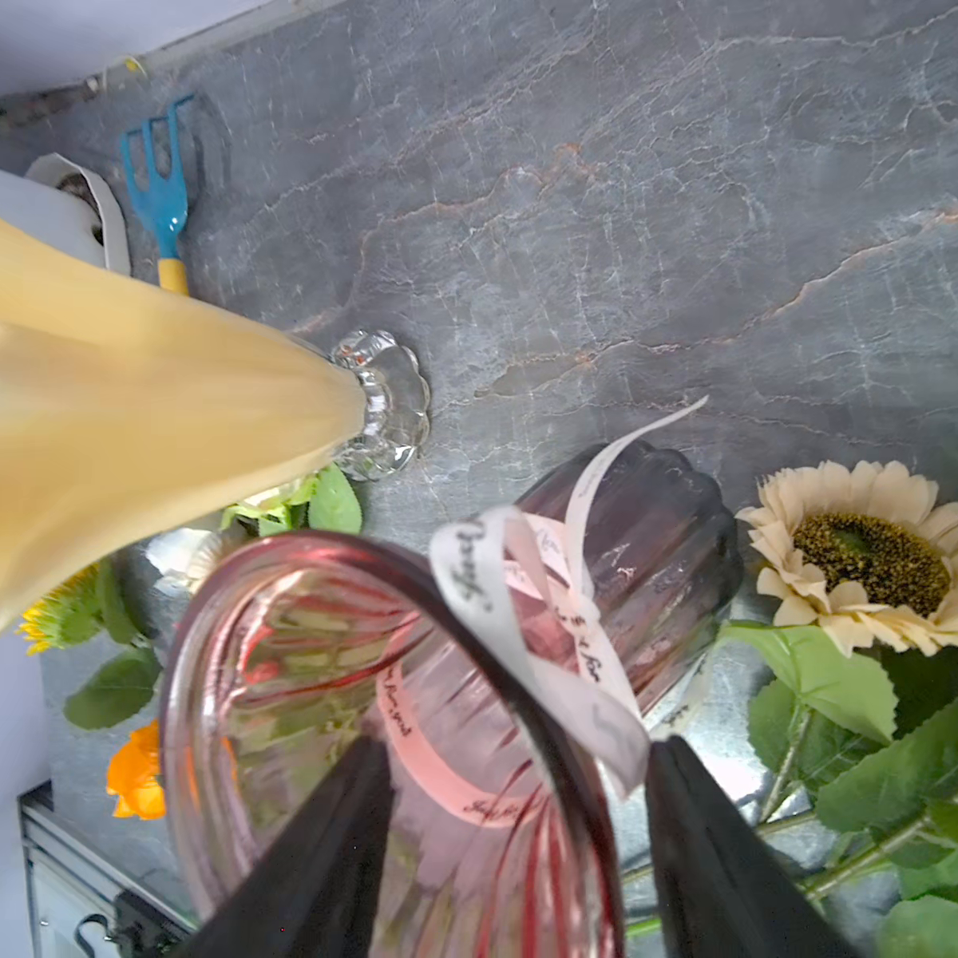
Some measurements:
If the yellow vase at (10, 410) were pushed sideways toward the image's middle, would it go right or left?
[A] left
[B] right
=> [B]
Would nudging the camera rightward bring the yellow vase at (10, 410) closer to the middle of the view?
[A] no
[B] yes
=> [A]
